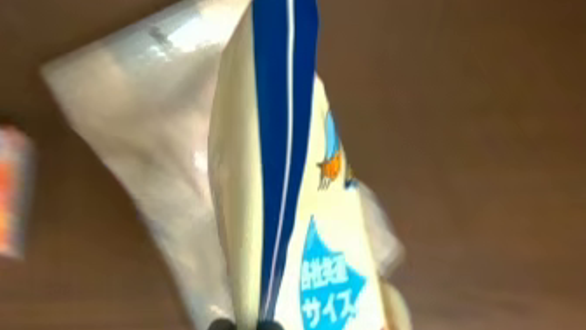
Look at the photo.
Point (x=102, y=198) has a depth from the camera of 36.7cm.
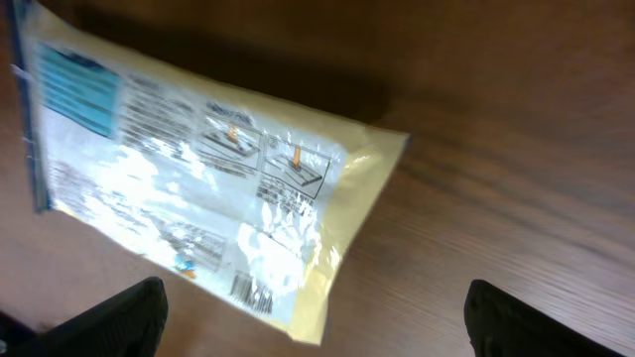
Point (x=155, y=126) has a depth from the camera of 16.2cm.
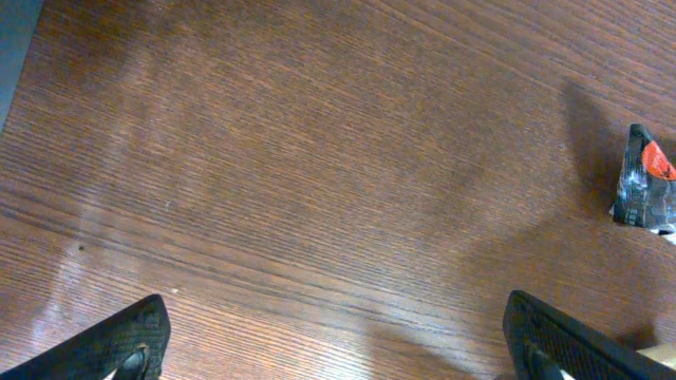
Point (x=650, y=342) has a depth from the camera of 21.0cm.
